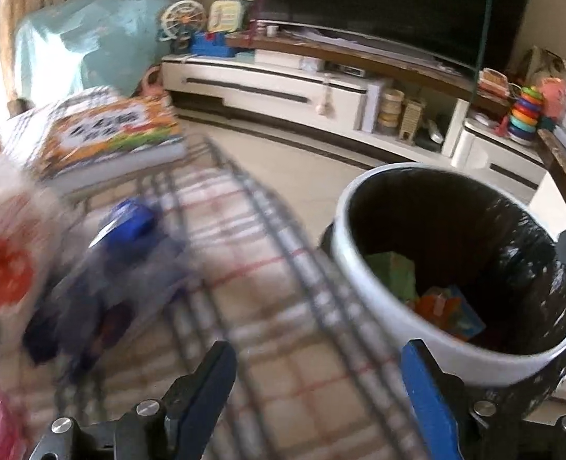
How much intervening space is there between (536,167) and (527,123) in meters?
0.176

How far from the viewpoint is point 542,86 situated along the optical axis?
0.853 m

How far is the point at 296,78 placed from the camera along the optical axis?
4.210ft

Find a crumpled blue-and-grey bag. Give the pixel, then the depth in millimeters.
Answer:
(122,275), 129 millimeters

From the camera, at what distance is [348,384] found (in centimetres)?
14.3

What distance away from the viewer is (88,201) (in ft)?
0.812

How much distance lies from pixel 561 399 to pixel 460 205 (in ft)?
2.304

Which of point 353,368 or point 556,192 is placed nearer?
point 353,368

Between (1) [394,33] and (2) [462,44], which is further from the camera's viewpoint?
(1) [394,33]

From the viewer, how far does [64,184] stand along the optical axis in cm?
24.3

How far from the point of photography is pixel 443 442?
62 millimetres

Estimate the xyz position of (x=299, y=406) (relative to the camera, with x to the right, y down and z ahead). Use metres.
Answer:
(0.007, 0.083, 0.136)

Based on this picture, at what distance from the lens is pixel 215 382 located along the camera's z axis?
0.092 meters

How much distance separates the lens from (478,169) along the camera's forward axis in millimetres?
1097

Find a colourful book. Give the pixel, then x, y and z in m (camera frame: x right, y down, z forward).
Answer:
(112, 136), at (-0.178, -0.100, 0.292)

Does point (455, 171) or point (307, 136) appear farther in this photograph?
point (307, 136)

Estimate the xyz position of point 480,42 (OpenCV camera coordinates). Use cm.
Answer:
(72.1, -74.9, 90.7)

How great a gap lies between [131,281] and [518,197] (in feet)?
4.513

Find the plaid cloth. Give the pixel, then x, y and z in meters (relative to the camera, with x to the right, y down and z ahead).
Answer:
[310,442], at (0.010, 0.094, 0.122)
